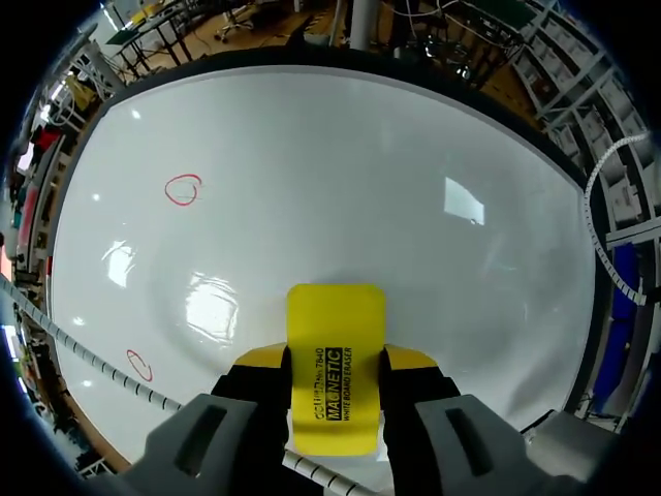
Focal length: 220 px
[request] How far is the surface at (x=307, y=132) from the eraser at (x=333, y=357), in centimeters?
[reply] Approximately 14.9cm.
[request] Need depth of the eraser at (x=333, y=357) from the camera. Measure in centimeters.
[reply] Close to 9.2cm.
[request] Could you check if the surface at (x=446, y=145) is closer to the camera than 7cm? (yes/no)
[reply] no
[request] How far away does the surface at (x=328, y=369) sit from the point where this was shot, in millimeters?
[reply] Maybe 91mm.
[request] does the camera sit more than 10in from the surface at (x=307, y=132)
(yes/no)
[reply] no
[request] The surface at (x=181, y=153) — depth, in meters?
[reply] It's roughly 0.143m from the lens.
